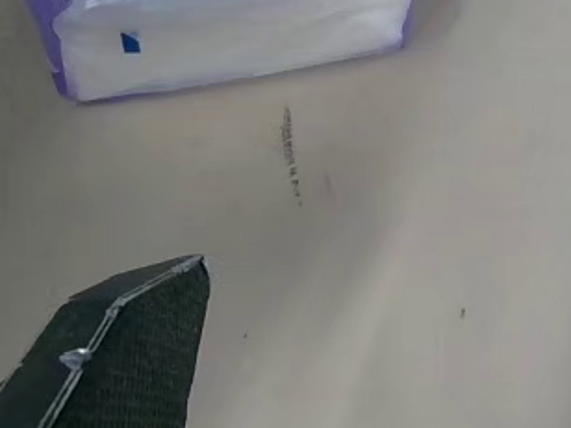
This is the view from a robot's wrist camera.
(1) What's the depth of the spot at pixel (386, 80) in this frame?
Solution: 21.0 centimeters
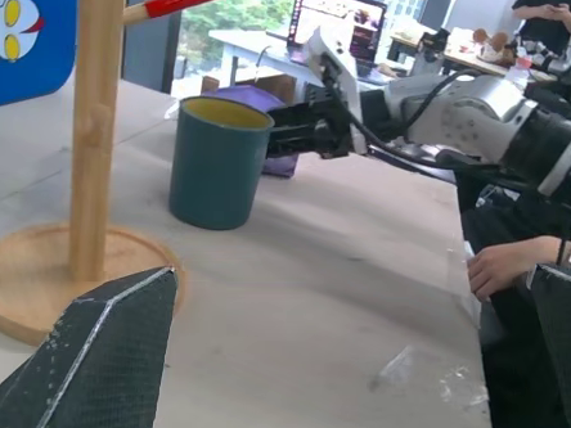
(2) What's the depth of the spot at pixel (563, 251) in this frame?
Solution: 43.0 centimeters
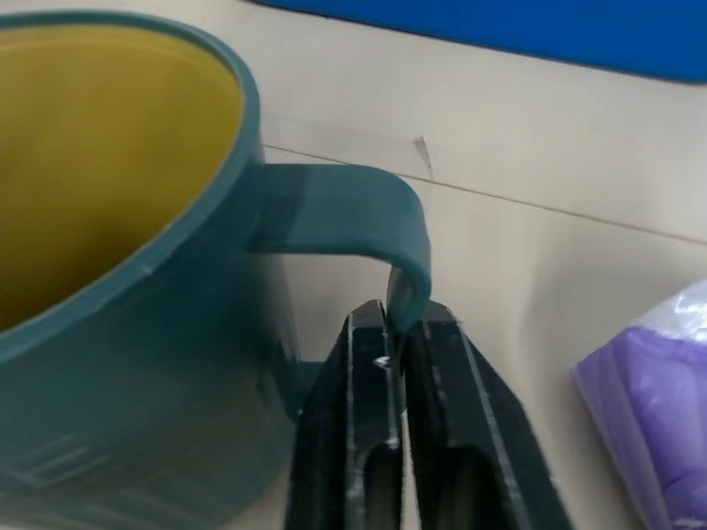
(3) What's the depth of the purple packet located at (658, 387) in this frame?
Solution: 10.2 centimeters
